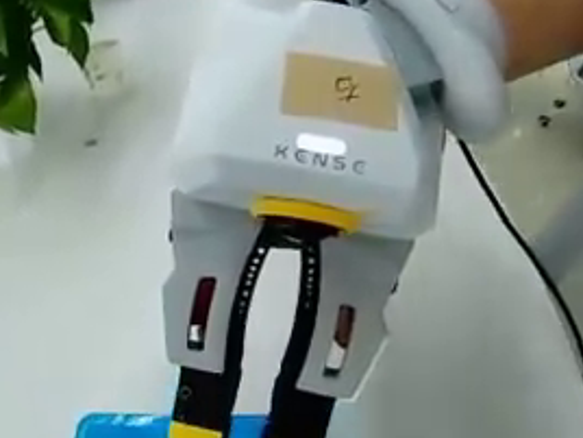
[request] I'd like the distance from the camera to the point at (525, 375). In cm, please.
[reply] approx. 29.9 cm
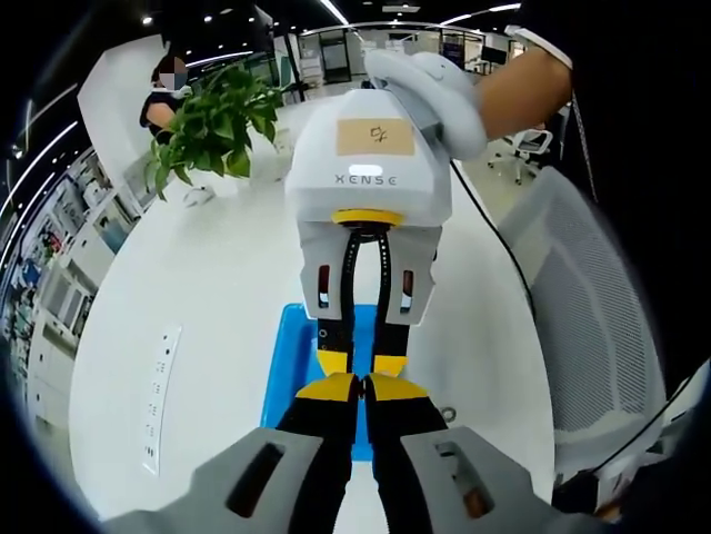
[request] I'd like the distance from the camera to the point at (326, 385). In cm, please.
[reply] approx. 10.1 cm
